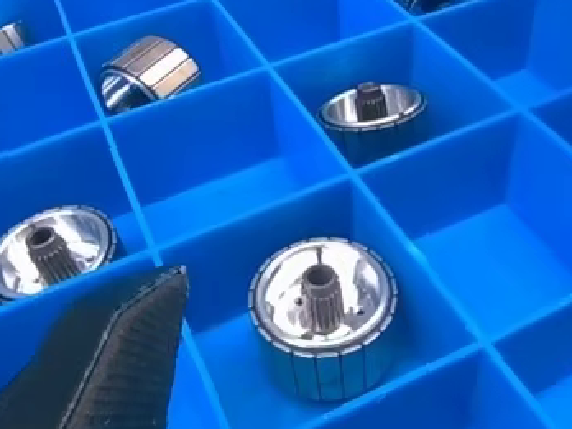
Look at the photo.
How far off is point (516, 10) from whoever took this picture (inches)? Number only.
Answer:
8.6
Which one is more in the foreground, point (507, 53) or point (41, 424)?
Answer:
point (41, 424)
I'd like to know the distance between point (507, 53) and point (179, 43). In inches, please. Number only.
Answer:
4.7
